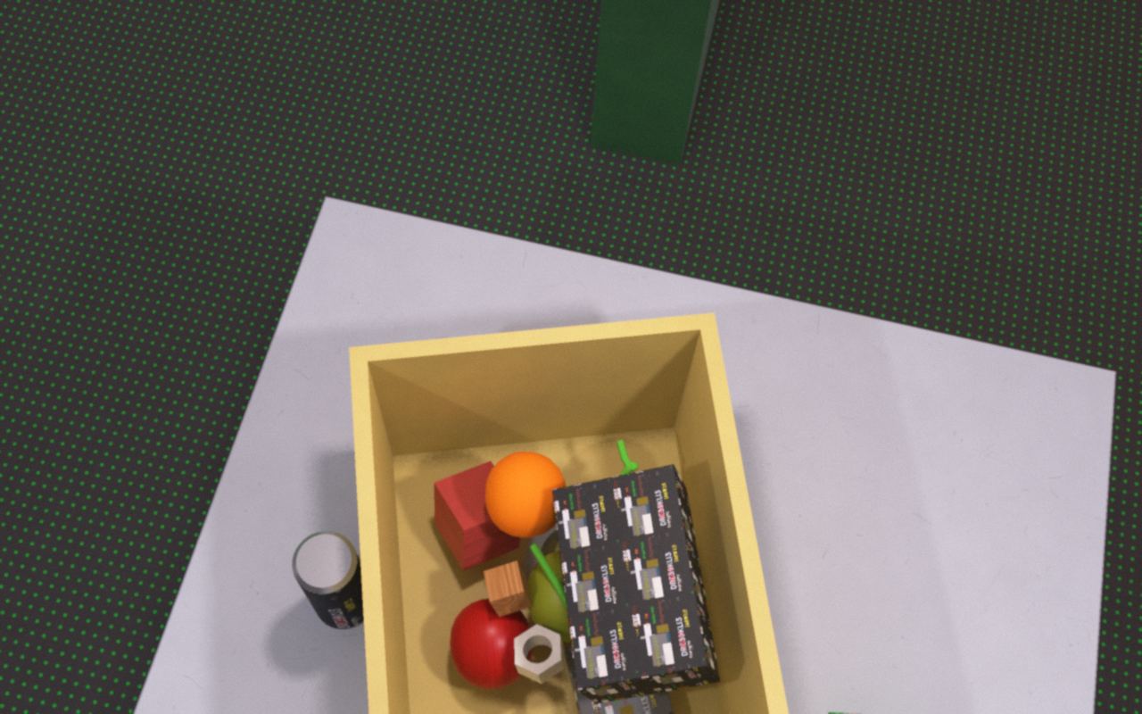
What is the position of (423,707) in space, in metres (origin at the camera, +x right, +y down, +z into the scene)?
(-0.130, 0.308, 1.151)

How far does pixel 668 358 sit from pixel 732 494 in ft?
0.506

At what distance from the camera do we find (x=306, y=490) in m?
1.235

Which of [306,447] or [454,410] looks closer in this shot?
[454,410]

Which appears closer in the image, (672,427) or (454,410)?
(454,410)

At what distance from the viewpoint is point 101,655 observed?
185.1 cm

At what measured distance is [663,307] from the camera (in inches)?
52.28

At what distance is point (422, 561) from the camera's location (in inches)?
47.50

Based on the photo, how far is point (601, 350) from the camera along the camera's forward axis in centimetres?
108.7

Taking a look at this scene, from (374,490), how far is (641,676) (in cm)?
24.8

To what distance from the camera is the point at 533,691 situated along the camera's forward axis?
1.160m

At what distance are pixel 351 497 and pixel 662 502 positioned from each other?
0.342 metres

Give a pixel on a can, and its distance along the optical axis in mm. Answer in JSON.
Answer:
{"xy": [330, 578], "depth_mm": 1064}

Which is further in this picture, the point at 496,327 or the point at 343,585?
the point at 496,327

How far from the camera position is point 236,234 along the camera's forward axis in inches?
84.37

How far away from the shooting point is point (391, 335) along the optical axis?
1.306m

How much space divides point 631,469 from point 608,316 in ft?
0.745

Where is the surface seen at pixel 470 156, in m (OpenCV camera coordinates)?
(-0.170, -0.340, 2.220)
